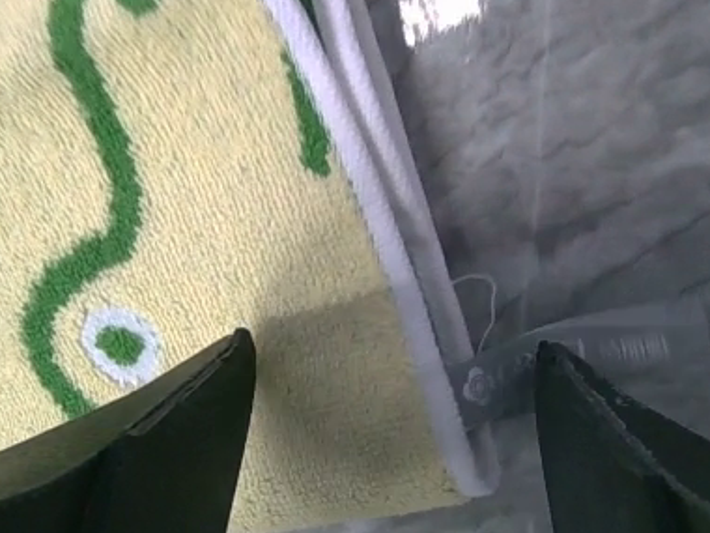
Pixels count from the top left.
Depth to the folded pale yellow frog towel near (34, 172), please. Report lengths in mm. Number only.
Answer:
160
By what amount is the spot at (372, 4) deeper than the spot at (559, 389)? Report lengths in mm. Number only.
Answer:
22
camera to the spot at (21, 51) distance pls
Report lengths in mm. Number only.
Answer:
147
